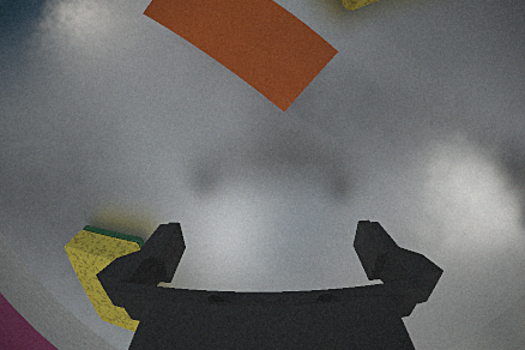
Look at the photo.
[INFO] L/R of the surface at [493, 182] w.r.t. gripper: right
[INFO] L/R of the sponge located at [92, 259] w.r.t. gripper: left
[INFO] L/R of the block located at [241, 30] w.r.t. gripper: left
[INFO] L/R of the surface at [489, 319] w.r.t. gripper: right
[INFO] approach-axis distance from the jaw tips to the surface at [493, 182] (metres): 0.02
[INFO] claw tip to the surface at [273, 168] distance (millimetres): 38
